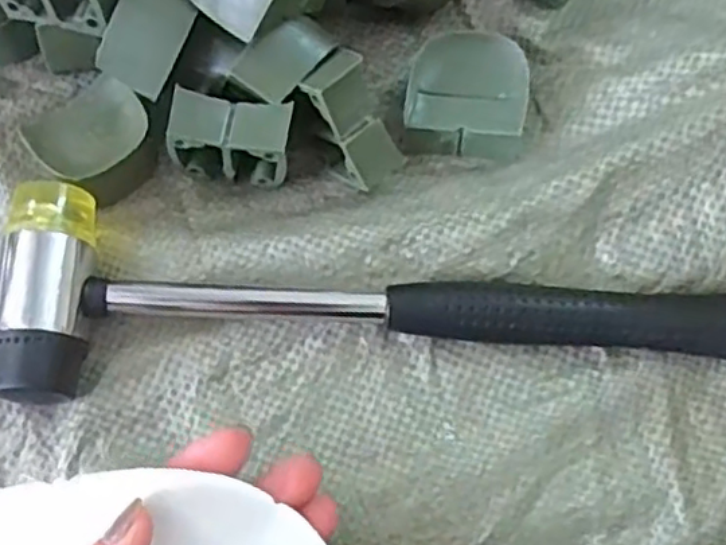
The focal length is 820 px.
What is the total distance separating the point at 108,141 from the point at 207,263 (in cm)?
5.9

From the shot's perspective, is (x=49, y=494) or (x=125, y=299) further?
(x=125, y=299)

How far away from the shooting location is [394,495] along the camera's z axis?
0.944 feet

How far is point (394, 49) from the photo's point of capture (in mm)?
348

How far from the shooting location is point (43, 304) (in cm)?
27.8

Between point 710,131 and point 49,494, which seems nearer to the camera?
point 49,494

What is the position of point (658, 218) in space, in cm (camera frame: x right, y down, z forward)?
(10.8, -1.9, 31.9)

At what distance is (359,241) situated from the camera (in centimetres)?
30.7

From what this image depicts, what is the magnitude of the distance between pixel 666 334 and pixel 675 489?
55 millimetres

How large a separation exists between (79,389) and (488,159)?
181mm

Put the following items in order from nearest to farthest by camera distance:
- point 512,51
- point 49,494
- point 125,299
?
point 49,494, point 125,299, point 512,51

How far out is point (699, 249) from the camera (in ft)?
1.043

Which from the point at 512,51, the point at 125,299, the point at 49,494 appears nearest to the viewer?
the point at 49,494

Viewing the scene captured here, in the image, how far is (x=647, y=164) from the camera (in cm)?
31.5

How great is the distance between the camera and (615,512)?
0.298 metres

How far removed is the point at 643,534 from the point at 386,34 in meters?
0.219

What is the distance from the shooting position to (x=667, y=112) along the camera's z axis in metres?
0.323

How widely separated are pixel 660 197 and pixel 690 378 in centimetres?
6.8

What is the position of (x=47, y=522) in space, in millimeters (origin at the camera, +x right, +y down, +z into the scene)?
(-96, 76, 235)

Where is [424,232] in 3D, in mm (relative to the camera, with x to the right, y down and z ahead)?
(22, -15, 308)

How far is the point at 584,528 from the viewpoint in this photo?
0.296m

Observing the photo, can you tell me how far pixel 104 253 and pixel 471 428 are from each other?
154 millimetres
